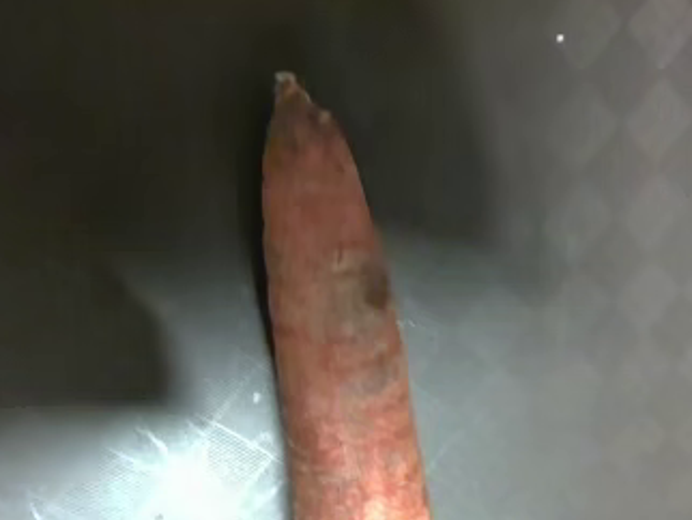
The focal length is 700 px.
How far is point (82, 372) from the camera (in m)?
0.108
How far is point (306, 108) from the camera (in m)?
0.101
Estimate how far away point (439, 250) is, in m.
0.125
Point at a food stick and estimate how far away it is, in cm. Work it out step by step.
Location: (347, 405)
Edges: (278, 397), (408, 383)
Size in pixels = √((408 - 278)² + (397 - 383)²) = 131 px
True size ≈ 2.0 cm
Depth = focal length · true size / size in pixels = 700 · 2.0 / 131 = 10.7 cm
